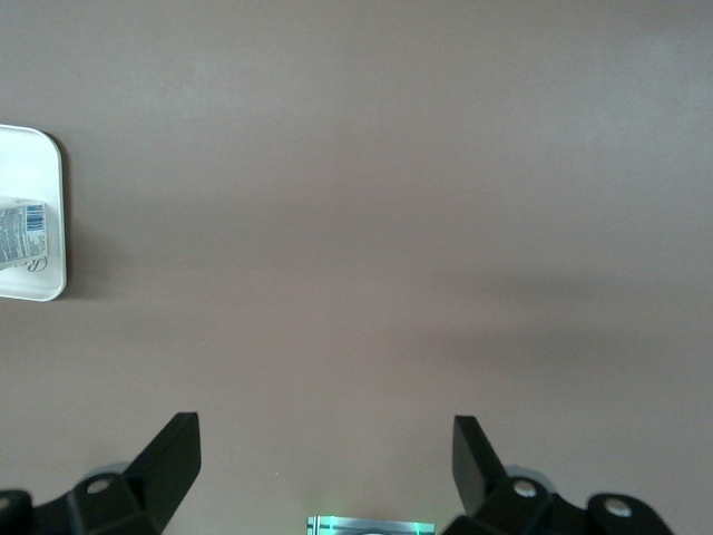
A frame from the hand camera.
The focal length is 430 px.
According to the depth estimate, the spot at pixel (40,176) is 528 millimeters from the camera.
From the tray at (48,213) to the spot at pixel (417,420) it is 555 millimeters.
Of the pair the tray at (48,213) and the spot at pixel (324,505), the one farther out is the spot at pixel (324,505).
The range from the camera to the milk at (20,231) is 513 millimeters.
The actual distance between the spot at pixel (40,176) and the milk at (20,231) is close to 72 millimeters.
